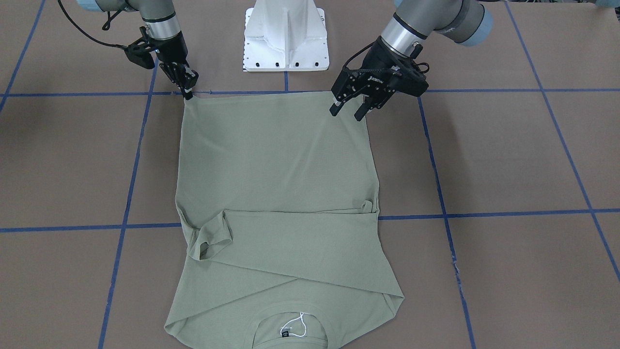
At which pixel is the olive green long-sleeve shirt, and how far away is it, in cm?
(277, 207), 84.3 cm
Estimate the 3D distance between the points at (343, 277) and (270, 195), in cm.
27.0
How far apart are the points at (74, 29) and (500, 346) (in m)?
1.479
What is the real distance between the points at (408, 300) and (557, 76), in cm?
88.5
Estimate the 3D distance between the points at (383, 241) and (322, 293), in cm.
19.5
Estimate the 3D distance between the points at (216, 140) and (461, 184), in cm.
67.3
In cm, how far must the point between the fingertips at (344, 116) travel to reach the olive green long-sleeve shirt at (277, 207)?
28.2
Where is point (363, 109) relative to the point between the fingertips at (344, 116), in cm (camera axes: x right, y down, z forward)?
4.2, -1.4, -0.3
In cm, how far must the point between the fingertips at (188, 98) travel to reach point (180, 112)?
4.6
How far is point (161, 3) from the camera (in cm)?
72.4
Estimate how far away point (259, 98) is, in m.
0.980
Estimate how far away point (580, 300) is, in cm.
78.5
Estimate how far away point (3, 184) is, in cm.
84.0
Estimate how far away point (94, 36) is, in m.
1.074
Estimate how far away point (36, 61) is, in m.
1.010
